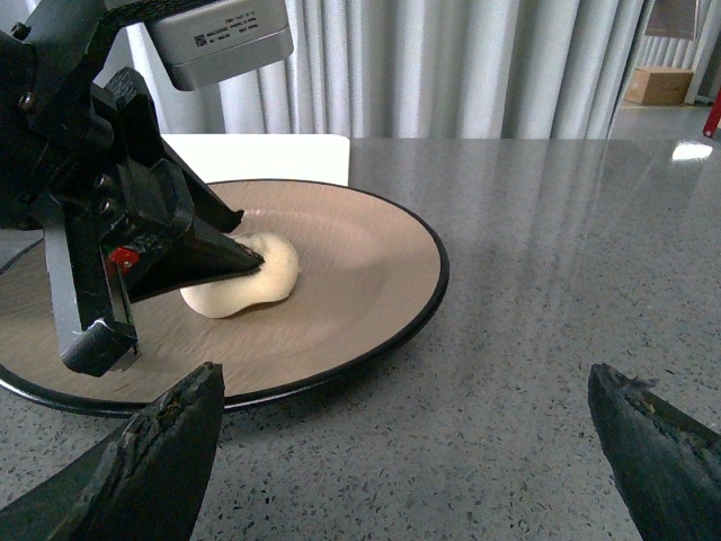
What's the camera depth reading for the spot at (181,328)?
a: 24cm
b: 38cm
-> a
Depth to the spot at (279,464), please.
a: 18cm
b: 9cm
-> a
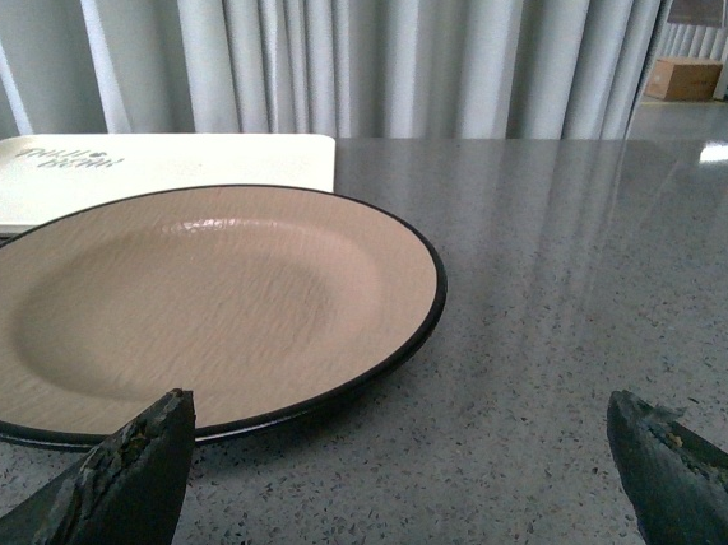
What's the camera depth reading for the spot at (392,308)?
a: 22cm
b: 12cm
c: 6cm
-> a
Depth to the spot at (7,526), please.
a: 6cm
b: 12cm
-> a
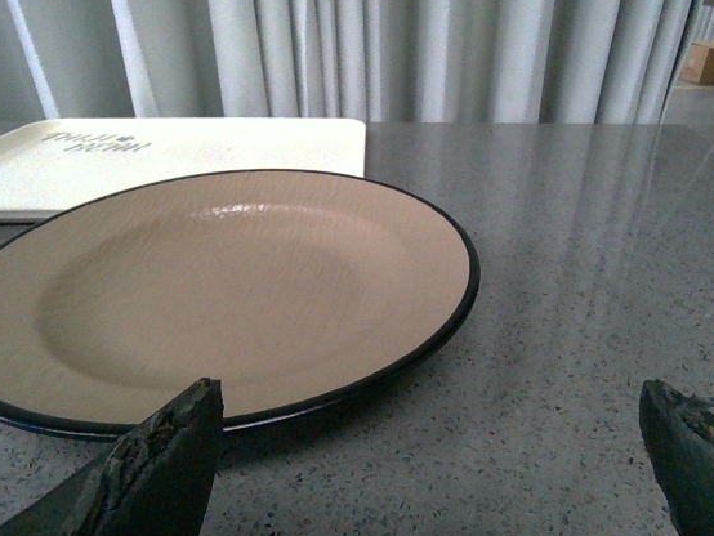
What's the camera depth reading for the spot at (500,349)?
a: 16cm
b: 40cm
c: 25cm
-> c
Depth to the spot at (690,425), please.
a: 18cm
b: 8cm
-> b
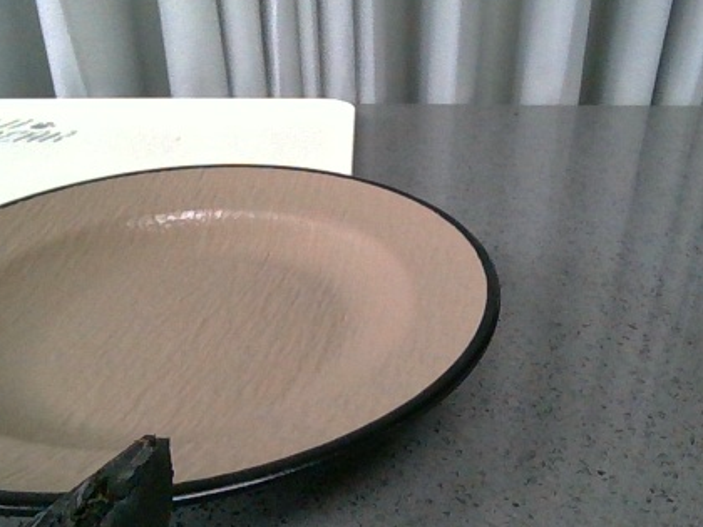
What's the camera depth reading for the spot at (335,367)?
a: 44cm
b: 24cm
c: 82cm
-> b
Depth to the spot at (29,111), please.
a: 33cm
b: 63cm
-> b
